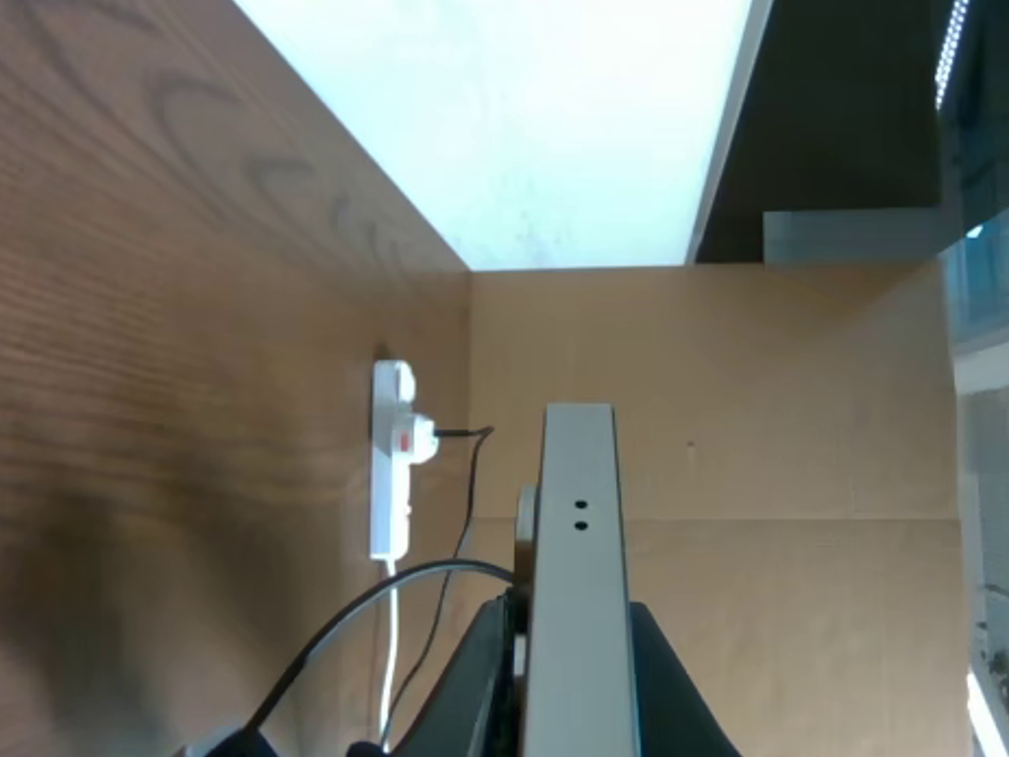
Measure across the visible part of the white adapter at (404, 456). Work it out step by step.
Real span ≈ 20.5 cm
Edges: (404, 363), (404, 555)
Apparent span = 555 − 363 = 192 px
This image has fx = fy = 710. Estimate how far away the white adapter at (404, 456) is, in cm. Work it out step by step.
Depth = focal length × real span / apparent span = 710 × 20.5 / 192 = 75.8 cm
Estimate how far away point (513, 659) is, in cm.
7.9
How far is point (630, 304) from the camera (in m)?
1.171
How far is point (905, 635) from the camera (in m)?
1.053
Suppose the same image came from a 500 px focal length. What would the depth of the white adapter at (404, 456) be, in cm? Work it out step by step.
Depth = focal length × real span / apparent span = 500 × 20.5 / 192 = 53.4 cm
